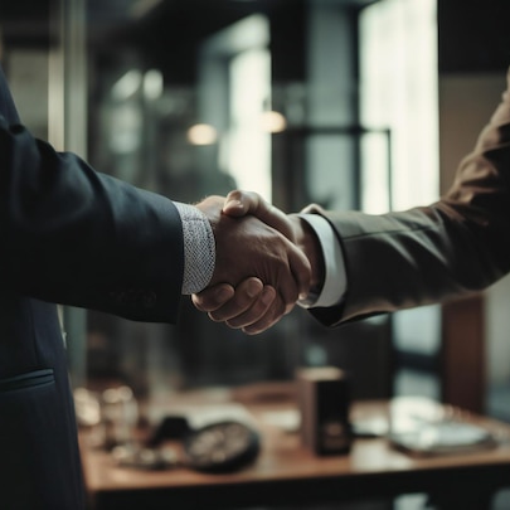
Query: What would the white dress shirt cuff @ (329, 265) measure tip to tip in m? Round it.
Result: 0.1 m
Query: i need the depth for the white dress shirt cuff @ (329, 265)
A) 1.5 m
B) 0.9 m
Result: A
